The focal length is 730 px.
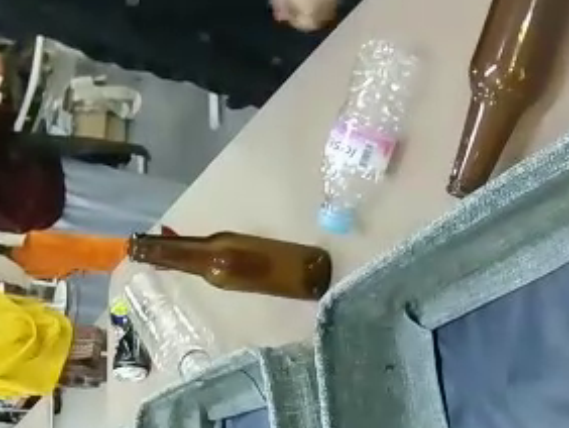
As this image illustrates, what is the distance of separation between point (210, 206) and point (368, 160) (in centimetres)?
38.9

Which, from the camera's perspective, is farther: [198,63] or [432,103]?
[198,63]

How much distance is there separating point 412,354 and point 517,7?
0.893 ft

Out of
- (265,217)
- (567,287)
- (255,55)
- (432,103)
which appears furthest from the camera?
(255,55)

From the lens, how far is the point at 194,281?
99.2 centimetres

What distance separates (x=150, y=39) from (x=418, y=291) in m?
0.541

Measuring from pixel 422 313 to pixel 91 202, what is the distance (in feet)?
6.515

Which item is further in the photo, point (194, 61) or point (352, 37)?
point (194, 61)

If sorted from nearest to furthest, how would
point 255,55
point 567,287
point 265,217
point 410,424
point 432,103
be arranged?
point 567,287
point 410,424
point 432,103
point 265,217
point 255,55

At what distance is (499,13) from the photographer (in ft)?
1.601

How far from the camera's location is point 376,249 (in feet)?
2.115

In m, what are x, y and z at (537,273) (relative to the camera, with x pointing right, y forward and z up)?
(0.168, 0.464, -0.037)

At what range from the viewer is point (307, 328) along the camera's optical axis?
719 millimetres

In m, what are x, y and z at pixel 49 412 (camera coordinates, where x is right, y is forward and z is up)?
(-0.838, 2.425, -0.692)

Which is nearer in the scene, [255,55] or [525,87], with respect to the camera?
[525,87]

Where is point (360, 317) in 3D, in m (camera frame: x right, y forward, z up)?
(0.058, 0.553, -0.079)

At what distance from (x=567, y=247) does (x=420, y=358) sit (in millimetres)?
159

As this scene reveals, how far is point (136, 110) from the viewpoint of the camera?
4.700 m

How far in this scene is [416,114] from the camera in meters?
0.630

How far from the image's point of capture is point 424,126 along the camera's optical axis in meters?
0.614

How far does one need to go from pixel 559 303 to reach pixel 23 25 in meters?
0.751

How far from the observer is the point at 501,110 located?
49.3 centimetres

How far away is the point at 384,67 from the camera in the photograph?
649 millimetres
